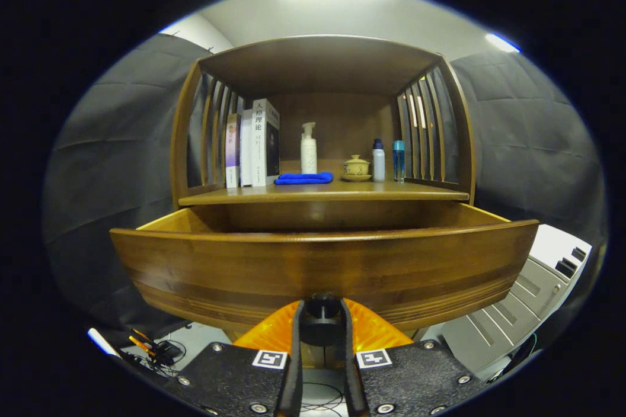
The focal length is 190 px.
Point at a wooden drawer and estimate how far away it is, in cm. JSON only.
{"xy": [322, 263], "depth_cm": 13.9}
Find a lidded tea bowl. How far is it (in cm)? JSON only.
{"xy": [356, 168], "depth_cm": 49.0}
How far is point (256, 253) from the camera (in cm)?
13.7
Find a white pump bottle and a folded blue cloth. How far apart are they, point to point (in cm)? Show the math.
White pump bottle: pixel (308, 149), depth ≈ 48.8 cm
Folded blue cloth: pixel (304, 177), depth ≈ 47.1 cm
Difference in the image plane ≈ 9.7 cm
Depth difference = 48.8 − 47.1 = 1.7 cm
Total distance = √(difference in the image plane² + depth difference²) = √(9.7² + 1.7²) = 9.8 cm
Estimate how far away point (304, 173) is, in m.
0.512
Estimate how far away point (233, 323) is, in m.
0.162
